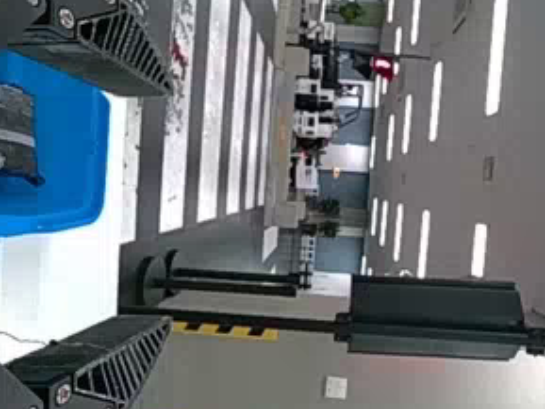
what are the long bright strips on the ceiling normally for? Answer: they're lights for lighting up the room.
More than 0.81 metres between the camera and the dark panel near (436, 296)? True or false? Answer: true
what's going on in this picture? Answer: it's a sideways view of a big indoor space with rows of ceiling lights, a striped floor, a dark stand and part of a blue bin on a white surface, with black gripper fingers at the edge.
